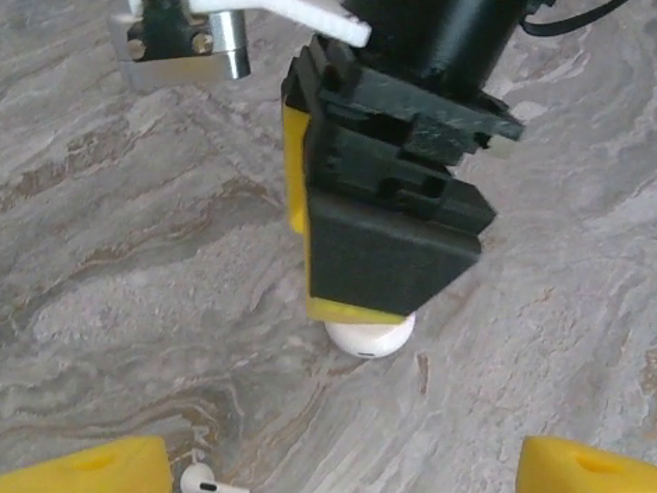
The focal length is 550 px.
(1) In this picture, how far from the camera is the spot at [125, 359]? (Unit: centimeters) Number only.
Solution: 30.1
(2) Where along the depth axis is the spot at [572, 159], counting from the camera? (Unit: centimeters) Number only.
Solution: 38.6
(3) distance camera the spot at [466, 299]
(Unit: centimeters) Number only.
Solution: 31.8
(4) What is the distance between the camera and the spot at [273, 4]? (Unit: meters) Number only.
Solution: 0.160
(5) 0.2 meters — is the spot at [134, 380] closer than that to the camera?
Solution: no
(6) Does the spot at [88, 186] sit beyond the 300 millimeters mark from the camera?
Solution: yes
